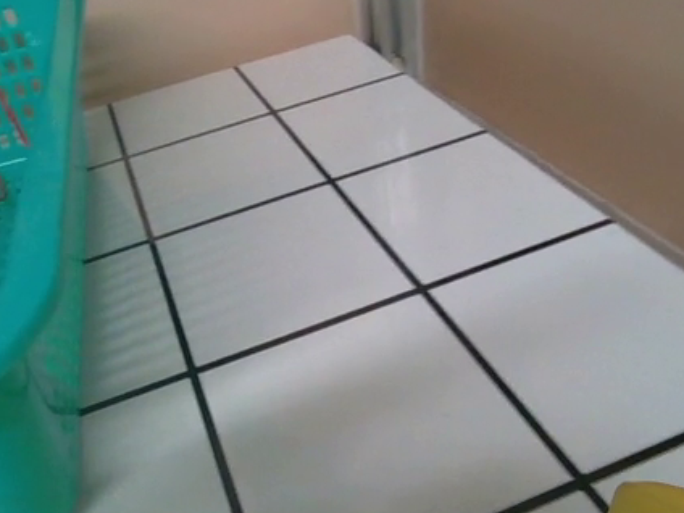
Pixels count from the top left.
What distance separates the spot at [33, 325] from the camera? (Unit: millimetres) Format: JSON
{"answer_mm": 118}

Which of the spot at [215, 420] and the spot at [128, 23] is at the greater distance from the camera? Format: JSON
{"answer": "spot at [128, 23]"}

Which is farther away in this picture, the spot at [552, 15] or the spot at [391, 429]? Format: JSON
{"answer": "spot at [552, 15]"}

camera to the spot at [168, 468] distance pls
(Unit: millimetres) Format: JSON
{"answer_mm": 210}

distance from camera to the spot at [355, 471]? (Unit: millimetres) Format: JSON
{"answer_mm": 204}

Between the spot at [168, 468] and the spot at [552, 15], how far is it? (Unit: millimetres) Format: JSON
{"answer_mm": 323}

